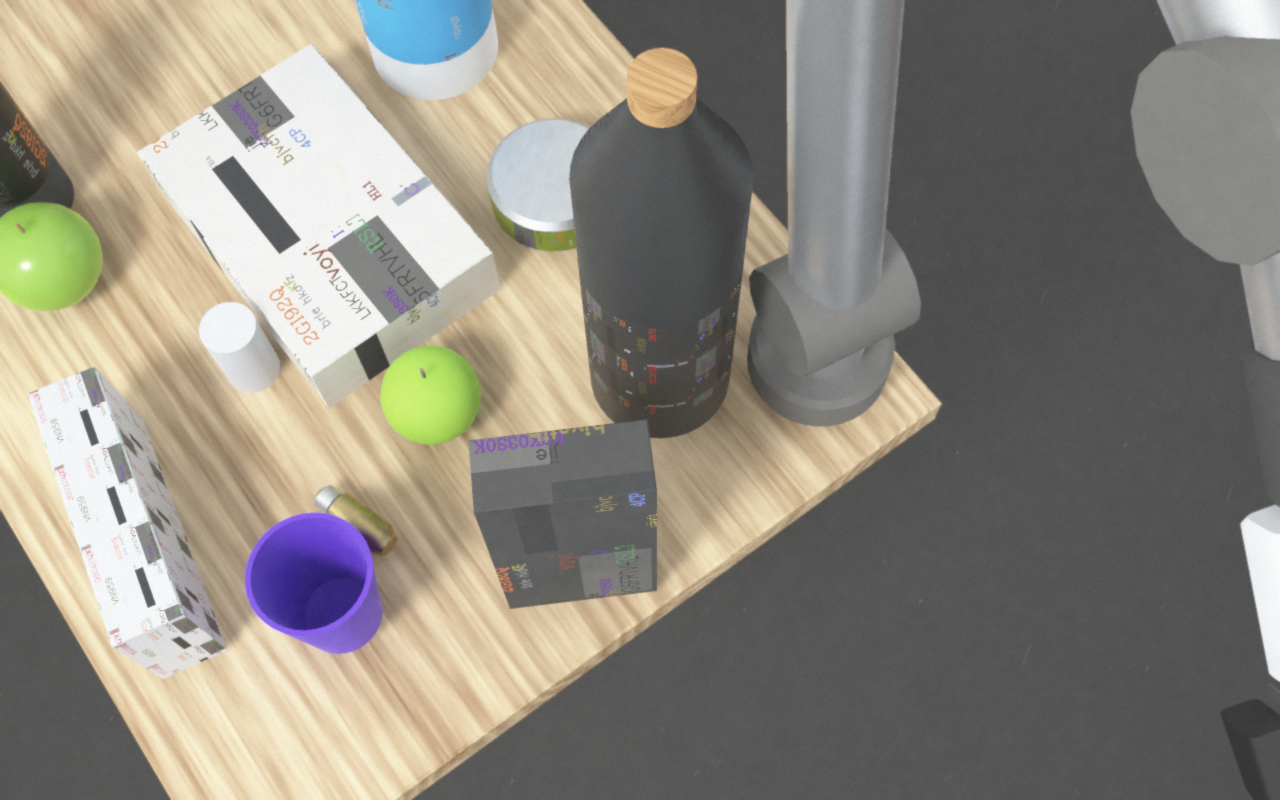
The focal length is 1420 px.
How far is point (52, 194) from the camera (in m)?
0.92
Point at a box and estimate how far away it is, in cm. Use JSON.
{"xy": [322, 223], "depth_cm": 87.8}
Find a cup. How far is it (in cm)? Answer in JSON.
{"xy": [315, 582], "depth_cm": 82.9}
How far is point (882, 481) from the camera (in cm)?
171.5
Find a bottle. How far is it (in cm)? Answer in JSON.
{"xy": [661, 248], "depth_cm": 65.7}
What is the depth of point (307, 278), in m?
0.86
